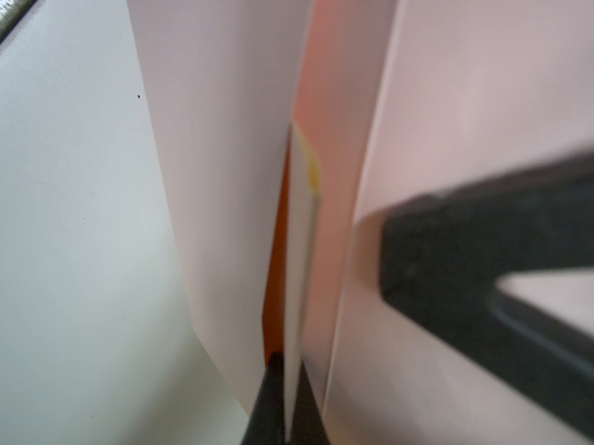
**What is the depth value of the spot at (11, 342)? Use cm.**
18 centimetres

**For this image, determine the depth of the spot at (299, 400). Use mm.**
73 millimetres

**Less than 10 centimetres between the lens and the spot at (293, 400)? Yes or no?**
Yes

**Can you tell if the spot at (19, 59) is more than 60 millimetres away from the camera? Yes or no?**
Yes

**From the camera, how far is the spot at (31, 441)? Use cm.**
21 centimetres

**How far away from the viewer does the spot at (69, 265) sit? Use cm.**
19 centimetres

